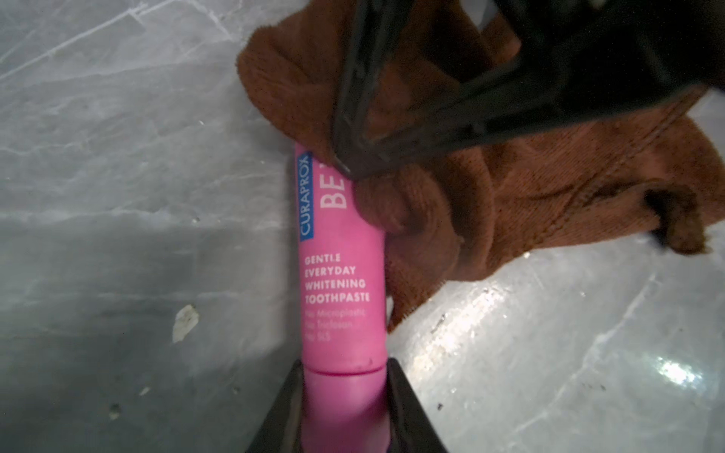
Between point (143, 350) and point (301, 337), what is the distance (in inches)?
2.41

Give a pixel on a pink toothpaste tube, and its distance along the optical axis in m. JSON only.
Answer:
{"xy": [340, 275], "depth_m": 0.085}

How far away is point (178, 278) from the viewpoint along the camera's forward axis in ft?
0.33

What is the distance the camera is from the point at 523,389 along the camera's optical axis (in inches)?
4.04

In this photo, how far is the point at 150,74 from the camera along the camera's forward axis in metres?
0.12

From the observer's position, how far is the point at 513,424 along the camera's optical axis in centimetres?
10.0

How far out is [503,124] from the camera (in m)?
0.06

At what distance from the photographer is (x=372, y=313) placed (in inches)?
3.42

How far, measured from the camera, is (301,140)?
0.09 m

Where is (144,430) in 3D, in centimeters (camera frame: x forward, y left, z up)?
(9.1, 7.5, -6.9)

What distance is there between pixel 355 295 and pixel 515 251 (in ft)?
0.23

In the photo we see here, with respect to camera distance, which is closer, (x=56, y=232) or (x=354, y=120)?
(x=354, y=120)

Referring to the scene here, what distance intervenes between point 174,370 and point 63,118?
112 millimetres

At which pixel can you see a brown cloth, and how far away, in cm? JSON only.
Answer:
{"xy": [509, 195], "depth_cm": 10.8}

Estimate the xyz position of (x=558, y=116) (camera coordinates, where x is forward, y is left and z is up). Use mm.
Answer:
(55, -45, 22)

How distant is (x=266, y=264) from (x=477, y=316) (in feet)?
0.30

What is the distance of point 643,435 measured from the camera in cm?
10.3

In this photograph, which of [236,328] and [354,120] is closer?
[354,120]

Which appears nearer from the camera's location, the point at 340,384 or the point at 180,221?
the point at 340,384
